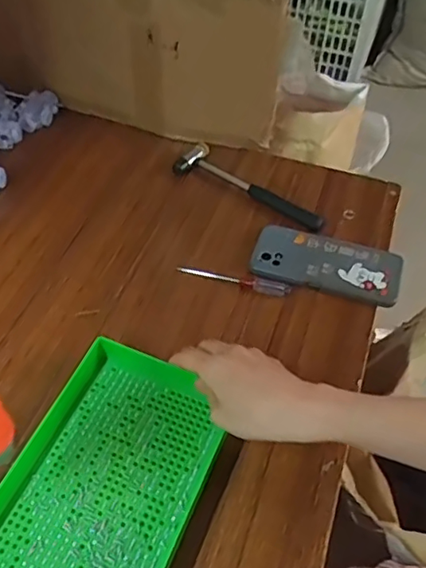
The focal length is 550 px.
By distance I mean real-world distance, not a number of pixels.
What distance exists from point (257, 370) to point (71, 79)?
1.761 feet

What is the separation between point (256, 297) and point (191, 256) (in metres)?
0.092

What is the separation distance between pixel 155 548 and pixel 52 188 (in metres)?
0.473

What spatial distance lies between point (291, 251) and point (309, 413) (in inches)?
10.34

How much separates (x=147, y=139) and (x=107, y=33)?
14.8cm

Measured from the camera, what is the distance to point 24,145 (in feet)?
2.508

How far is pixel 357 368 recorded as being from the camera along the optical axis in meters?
0.545

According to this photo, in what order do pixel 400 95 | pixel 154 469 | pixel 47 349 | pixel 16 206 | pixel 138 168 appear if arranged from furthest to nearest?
pixel 400 95 → pixel 138 168 → pixel 16 206 → pixel 47 349 → pixel 154 469

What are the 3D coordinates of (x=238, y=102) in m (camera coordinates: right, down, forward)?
(0.031, -0.231, 0.721)

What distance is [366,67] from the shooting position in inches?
80.09

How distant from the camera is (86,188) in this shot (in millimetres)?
725

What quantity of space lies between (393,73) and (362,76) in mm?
110

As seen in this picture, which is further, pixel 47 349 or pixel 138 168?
pixel 138 168

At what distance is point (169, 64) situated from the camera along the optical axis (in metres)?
0.702

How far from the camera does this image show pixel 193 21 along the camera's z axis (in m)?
0.652

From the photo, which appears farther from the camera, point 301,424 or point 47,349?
point 47,349

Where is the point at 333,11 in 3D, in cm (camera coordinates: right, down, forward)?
(38.7, -88.2, 185.8)

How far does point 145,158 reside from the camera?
2.531 feet

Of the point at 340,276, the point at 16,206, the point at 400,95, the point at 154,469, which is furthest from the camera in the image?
the point at 400,95

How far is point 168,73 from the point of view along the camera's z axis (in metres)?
0.713

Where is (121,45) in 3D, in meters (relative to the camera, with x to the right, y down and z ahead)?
(-0.116, -0.299, 0.706)

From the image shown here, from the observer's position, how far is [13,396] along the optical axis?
51.4 centimetres

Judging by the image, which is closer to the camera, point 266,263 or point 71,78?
point 266,263
